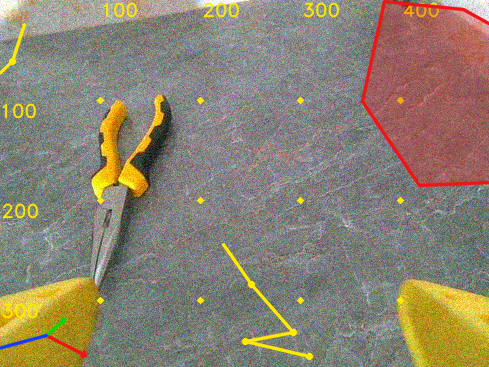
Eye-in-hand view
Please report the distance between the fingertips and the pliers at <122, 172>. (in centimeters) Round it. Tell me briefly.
That's about 14 cm.
